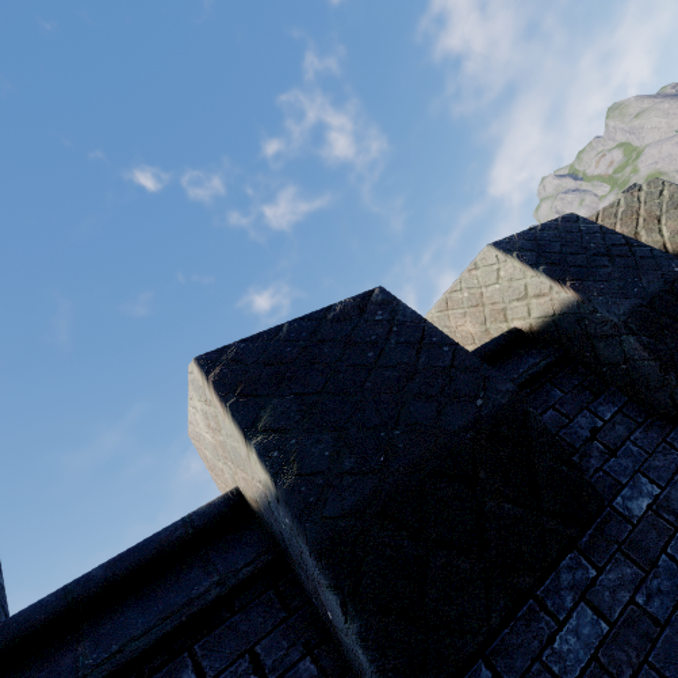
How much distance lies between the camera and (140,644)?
1.78 metres

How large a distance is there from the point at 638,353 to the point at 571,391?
19.5 inches

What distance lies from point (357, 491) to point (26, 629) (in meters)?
1.45

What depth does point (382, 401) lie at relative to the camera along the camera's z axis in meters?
2.17

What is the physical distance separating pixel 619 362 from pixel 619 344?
0.14 metres

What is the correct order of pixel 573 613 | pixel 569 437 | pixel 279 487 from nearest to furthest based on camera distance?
pixel 279 487
pixel 573 613
pixel 569 437

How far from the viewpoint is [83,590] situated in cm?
201

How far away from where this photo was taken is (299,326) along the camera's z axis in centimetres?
258

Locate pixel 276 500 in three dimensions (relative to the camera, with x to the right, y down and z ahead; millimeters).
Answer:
(-246, 651, 1810)

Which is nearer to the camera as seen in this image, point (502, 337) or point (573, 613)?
point (573, 613)

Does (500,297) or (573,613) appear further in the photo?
(500,297)

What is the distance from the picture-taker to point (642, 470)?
100 inches

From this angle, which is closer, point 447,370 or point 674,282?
point 447,370

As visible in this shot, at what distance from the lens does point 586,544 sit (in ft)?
7.22

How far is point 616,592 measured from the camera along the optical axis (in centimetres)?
204

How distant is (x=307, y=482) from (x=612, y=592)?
1.57m

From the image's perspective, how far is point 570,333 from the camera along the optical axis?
10.4 ft

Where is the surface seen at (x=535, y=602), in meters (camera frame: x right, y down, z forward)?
(0.91, 1.22, 2.00)

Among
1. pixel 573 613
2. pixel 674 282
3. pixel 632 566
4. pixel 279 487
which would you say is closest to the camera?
pixel 279 487

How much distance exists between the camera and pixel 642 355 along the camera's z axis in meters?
2.78

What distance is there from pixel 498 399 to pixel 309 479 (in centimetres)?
106

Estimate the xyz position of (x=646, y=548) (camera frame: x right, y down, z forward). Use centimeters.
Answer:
(160, 109, 219)

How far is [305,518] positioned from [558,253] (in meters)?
2.95
